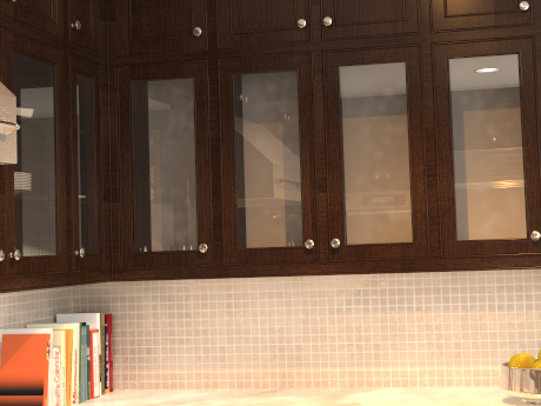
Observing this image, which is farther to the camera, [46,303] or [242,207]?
[46,303]

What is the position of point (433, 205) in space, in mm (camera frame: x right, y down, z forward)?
(558, 8, 3528)

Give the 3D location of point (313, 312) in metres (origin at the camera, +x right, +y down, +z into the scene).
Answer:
(0.16, 0.41, 3.94)

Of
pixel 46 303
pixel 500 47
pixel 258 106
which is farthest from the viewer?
pixel 46 303

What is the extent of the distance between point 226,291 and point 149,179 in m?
0.55

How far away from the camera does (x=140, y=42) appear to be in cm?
383

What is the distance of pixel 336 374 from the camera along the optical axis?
3905mm

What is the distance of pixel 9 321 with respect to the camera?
373cm

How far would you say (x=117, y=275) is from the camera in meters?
3.83

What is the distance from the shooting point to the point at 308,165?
3.65 metres

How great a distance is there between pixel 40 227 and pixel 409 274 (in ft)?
4.43

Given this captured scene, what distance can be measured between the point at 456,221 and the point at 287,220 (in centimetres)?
60

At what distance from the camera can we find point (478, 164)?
3497 mm

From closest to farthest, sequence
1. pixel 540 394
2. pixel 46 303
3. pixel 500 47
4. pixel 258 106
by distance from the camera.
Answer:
1. pixel 540 394
2. pixel 500 47
3. pixel 258 106
4. pixel 46 303

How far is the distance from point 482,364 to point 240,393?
896 millimetres

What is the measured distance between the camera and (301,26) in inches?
144

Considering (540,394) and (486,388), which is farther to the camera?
(486,388)

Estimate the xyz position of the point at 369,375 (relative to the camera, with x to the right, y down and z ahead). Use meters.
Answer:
(0.37, 0.64, 3.87)

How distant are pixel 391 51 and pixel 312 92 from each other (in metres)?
0.31

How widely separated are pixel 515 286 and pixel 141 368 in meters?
1.48

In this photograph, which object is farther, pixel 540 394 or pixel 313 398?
pixel 313 398

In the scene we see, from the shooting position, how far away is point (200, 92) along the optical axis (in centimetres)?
377

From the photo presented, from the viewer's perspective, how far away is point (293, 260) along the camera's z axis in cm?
365
